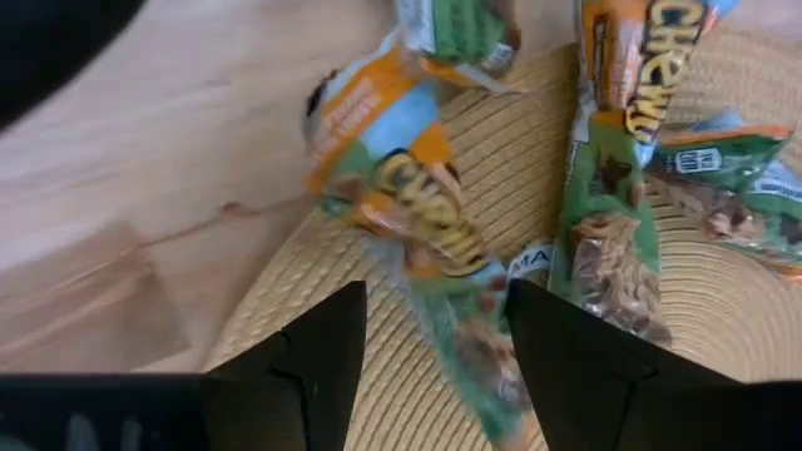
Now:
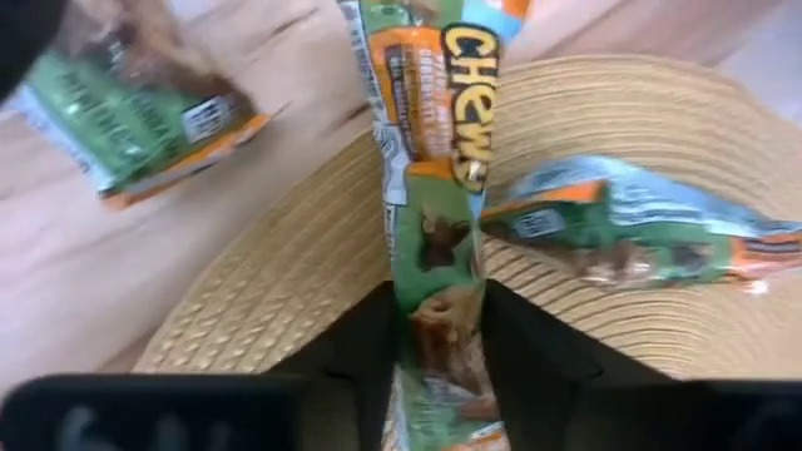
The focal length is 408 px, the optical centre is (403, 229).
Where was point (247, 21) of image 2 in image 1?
out of view
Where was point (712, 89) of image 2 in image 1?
out of view
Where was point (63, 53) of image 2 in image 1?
out of view
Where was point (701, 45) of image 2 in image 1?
out of view
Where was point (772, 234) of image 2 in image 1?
out of view
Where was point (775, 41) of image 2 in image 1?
out of view
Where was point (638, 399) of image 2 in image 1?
on the gripper
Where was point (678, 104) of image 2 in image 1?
out of view
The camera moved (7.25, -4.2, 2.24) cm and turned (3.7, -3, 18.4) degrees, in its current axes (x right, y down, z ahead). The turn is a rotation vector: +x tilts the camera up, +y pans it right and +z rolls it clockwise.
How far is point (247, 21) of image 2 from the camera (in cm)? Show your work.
Same point in image 1: out of view, so can't triangulate
Depth ≈ 9.8 cm
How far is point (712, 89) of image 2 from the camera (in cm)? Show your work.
Same point in image 1: out of view, so can't triangulate
Depth ≈ 14.6 cm
